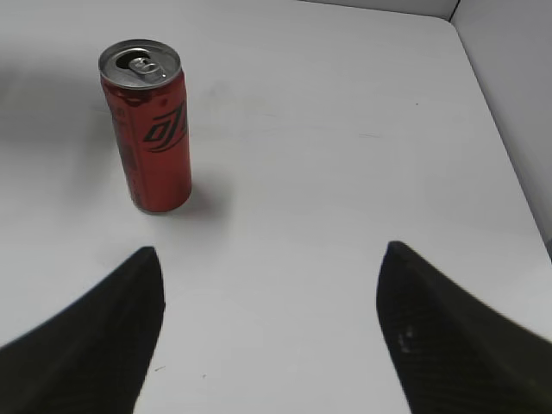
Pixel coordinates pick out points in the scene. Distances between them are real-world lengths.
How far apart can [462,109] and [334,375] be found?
35.1 cm

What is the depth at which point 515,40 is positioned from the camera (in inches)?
19.16

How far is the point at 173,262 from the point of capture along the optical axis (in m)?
0.35

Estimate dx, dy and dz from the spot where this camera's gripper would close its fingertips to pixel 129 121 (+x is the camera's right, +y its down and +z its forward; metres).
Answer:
(-0.101, -0.074, 0.172)

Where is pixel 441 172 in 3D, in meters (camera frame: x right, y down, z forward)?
(0.167, -0.020, 0.435)

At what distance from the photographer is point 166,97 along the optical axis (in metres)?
0.28

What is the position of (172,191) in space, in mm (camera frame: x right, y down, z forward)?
(-89, 0, 361)

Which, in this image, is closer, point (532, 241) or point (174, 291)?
point (174, 291)

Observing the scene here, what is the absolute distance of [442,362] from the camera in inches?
3.37

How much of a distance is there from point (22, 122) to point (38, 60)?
4.08 inches

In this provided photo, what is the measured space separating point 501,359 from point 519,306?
0.33 metres

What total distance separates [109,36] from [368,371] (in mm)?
482

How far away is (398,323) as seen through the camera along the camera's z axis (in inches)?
4.22

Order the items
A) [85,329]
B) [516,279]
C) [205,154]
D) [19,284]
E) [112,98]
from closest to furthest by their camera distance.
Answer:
[85,329]
[112,98]
[19,284]
[516,279]
[205,154]

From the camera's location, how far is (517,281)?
14.26 inches

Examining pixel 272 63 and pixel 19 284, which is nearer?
pixel 19 284

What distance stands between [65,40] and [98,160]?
8.28 inches

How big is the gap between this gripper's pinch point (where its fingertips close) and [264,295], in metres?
0.22

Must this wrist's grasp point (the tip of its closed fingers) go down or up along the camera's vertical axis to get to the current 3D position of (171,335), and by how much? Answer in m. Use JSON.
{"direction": "down", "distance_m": 0.080}

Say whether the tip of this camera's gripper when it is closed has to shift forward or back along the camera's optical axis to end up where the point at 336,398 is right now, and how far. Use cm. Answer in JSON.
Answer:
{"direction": "forward", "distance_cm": 17.2}

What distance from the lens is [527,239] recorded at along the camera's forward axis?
0.39m

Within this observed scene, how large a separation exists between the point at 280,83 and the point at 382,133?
0.14m

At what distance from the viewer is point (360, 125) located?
470mm

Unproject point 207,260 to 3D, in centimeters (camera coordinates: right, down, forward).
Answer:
(-5.8, 5.8, 35.1)

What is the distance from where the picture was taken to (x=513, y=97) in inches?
18.94

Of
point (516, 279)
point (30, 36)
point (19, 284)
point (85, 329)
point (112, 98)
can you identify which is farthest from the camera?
point (30, 36)

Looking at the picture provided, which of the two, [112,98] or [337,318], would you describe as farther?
[337,318]
